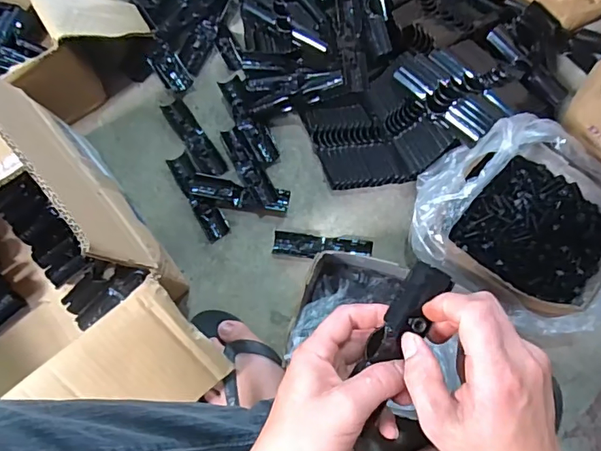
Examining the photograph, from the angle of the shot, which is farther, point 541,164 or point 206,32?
point 206,32

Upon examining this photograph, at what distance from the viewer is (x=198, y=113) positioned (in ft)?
2.240

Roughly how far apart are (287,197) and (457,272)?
242mm

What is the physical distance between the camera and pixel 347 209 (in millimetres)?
650

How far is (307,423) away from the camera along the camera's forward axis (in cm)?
28.1

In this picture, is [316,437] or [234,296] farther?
[234,296]

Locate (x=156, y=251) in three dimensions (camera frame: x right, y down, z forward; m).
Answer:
(-0.157, 0.029, 0.533)

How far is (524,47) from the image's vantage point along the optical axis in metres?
0.643

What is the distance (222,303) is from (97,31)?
369 millimetres

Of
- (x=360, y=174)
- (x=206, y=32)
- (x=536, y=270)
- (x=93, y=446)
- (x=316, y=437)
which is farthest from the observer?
(x=206, y=32)

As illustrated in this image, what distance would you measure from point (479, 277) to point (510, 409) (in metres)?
0.289

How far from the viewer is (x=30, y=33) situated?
0.638 metres

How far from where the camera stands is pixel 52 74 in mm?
606

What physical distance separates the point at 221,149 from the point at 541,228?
42.4cm

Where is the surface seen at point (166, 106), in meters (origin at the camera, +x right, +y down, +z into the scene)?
(-0.187, -0.166, 0.689)

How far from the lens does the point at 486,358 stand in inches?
10.41

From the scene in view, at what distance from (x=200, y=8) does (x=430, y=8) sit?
1.044ft

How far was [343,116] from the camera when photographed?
0.646 meters

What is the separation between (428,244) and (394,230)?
93 mm

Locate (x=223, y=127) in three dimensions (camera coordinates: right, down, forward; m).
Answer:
(-0.105, -0.134, 0.674)

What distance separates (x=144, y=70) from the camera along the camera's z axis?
69.2 cm

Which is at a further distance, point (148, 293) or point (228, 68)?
point (228, 68)

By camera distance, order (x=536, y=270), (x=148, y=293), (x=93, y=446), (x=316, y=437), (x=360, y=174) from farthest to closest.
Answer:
(x=360, y=174)
(x=536, y=270)
(x=148, y=293)
(x=93, y=446)
(x=316, y=437)
